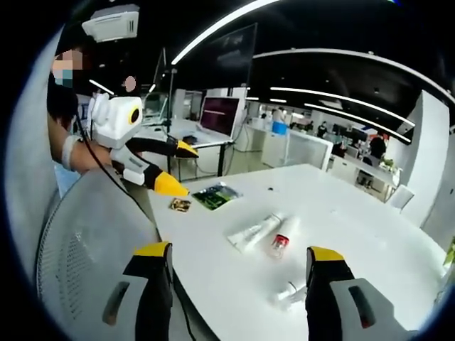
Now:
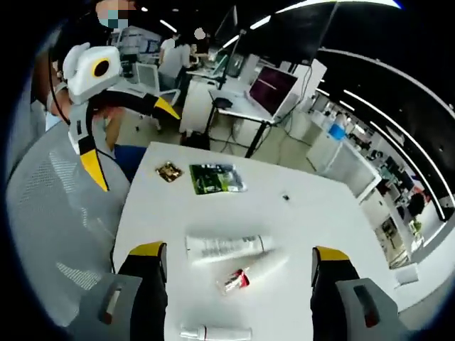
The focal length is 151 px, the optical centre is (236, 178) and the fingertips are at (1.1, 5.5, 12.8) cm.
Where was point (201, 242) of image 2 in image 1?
[240, 234]
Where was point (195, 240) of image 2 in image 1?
[235, 235]
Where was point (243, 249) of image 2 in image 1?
[269, 224]
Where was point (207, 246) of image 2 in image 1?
[245, 234]
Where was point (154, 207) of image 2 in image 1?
[188, 231]
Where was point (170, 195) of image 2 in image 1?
[193, 219]
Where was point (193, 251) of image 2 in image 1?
[239, 242]
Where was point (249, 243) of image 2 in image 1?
[269, 219]
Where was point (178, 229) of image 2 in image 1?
[217, 235]
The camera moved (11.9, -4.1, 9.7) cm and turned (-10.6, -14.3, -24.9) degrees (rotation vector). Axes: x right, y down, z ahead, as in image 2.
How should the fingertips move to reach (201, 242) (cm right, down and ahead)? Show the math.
Same point in image 1: (240, 234)
Lens distortion: small
Without the rotation = (240, 234) rotated by (10.6, 14.3, 24.9) degrees = (259, 210)
Shift in x = 259 - 201 = 58 px
Pixels from centre = 259 - 236 = 23 px
Depth = (focal length * move right - pixels from centre * move ahead) / shift = (151 * 11.9 - 23 * 9.7) / 58 = (1796.9 - 223.1) / 58 = 1573.8 / 58 = 27.1 cm
Right of the camera ≈ -6.9 cm
Down from the camera ≈ 12.7 cm
Offset = (right, down, depth) - fingertips = (-6.9, 12.7, 27.1) - (1.1, 5.5, 12.8) = (-8.0, 7.2, 14.3) cm
Between the fingers? no
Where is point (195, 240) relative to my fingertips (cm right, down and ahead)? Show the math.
Same point in image 1: (235, 235)
Lens distortion: small
Without the rotation = (235, 235) rotated by (10.6, 14.3, 24.9) degrees = (254, 208)
Shift in x = 254 - 195 = 59 px
Pixels from centre = 254 - 236 = 18 px
Depth = (focal length * move right - pixels from centre * move ahead) / shift = (151 * 11.9 - 18 * 9.7) / 59 = (1796.9 - 174.6) / 59 = 1622.3 / 59 = 27.5 cm
Right of the camera ≈ -8.2 cm
Down from the camera ≈ 12.4 cm
Offset = (right, down, depth) - fingertips = (-8.2, 12.4, 27.5) - (1.1, 5.5, 12.8) = (-9.3, 6.9, 14.7) cm
Between the fingers? no
